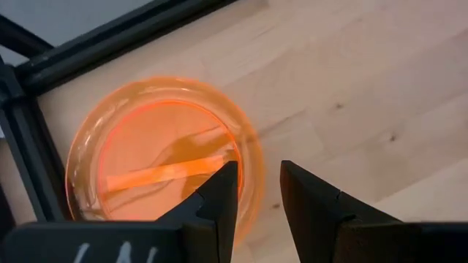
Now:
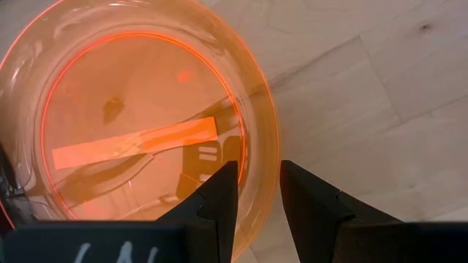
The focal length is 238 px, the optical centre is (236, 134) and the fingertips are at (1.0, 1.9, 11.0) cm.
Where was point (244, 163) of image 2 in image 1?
[242, 181]
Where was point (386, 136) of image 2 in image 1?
[325, 165]
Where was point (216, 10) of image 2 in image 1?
[222, 91]
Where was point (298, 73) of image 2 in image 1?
[272, 129]
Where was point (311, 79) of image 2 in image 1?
[280, 132]
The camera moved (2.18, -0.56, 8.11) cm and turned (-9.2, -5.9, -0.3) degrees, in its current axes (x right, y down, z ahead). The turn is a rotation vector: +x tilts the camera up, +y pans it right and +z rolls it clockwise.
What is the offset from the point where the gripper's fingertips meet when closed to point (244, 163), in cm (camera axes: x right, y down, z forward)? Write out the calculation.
In image 1: (242, 181)
Lens distortion: small
Corrected for the turn = (242, 181) rotated by (9.2, 5.9, 0.3) degrees = (266, 142)
Disparity in x = 266 − 244 = 22 px
Pixels from centre = 266 − 236 = 30 px
Depth = (focal length × move right − pixels from centre × move ahead) / disparity = (238 × 2.18 − 30 × 8.11) / 22 = (518.84 − 243.3) / 22 = 275.54 / 22 = 12.5 cm
Right of the camera = (x − centre x) × depth / focal length = (244 − 236) × 12.5 / 238 = 0.4 cm
Down from the camera = (y − centre y) × depth / focal length = (163 − 134) × 12.5 / 238 = 1.5 cm
Offset = (right, down, depth) − fingertips = (0.4, 1.5, 12.5) − (1.0, 1.9, 11.0) = (-0.6, -0.4, 1.5) cm
Between the fingers? no
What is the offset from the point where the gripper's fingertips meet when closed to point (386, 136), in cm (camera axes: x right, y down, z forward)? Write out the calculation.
In image 1: (325, 165)
Lens distortion: small
Corrected for the turn = (325, 165) rotated by (9.2, 5.9, 0.3) degrees = (353, 128)
Disparity in x = 353 − 386 = -33 px
Pixels from centre = 353 − 236 = 117 px
Depth = (focal length × move right − pixels from centre × move ahead) / disparity = (238 × 2.18 − 117 × 8.11) / (-33) = (518.84 − 948.87) / (-33) = -430.03 / (-33) = 13.0 cm
Right of the camera = (x − centre x) × depth / focal length = (386 − 236) × 13.0 / 238 = 8.2 cm
Down from the camera = (y − centre y) × depth / focal length = (136 − 134) × 13.0 / 238 = 0.1 cm
Offset = (right, down, depth) − fingertips = (8.2, 0.1, 13.0) − (1.0, 1.9, 11.0) = (7.2, -1.8, 2.0) cm
Between the fingers? no
